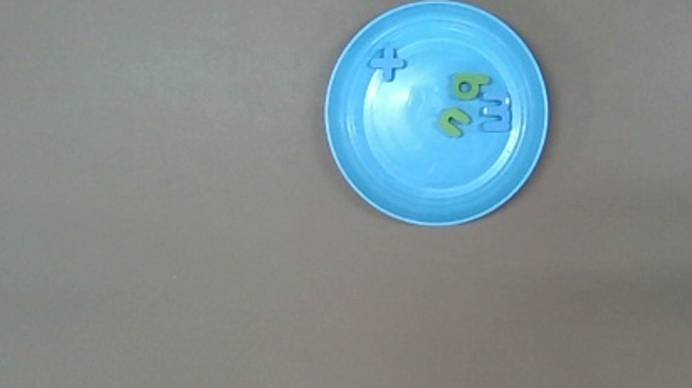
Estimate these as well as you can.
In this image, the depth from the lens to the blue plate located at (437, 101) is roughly 59.7 cm.
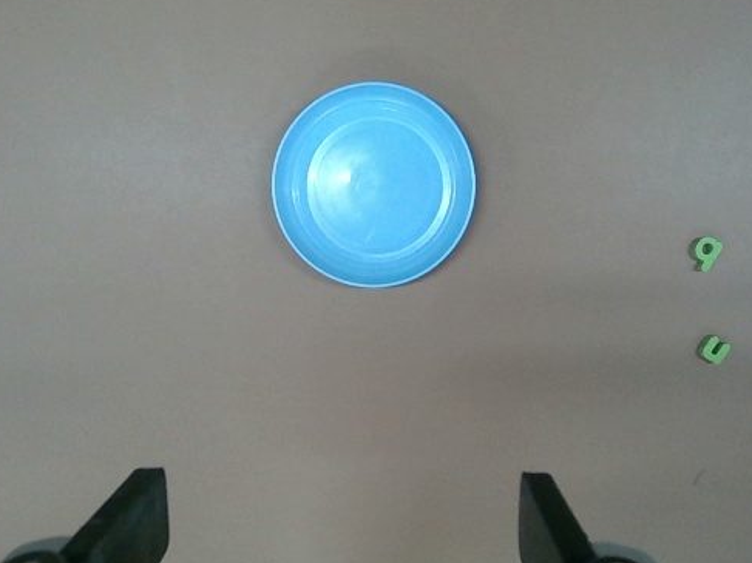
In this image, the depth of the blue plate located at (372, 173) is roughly 60.1 cm.
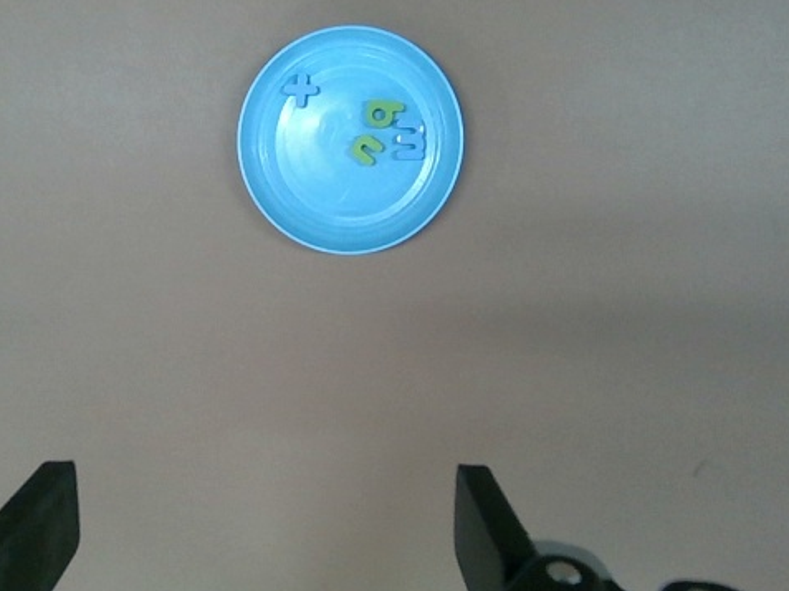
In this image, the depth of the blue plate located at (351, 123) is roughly 58.1 cm.
